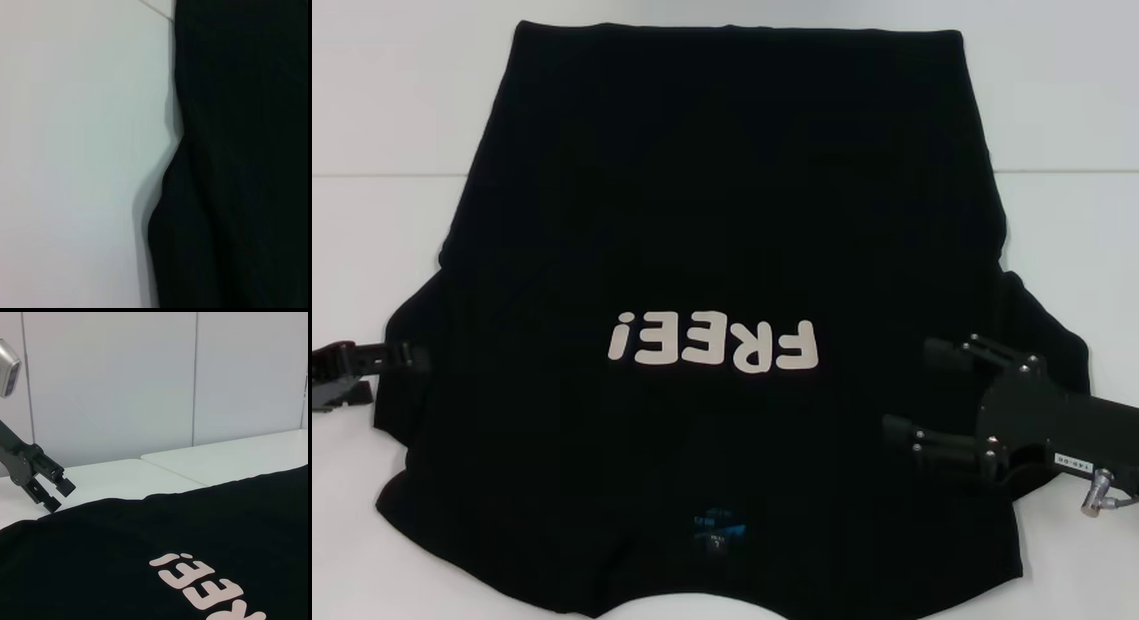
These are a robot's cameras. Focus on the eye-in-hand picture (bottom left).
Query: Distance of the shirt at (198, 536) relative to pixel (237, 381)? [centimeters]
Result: 67.6 cm
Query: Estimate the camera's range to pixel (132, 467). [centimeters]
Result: 81.6 cm
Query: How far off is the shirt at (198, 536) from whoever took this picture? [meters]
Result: 0.491 m
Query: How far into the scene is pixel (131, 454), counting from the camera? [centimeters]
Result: 95.6 cm
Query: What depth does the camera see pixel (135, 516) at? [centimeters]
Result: 54.7 cm
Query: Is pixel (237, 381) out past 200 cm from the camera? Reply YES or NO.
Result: NO
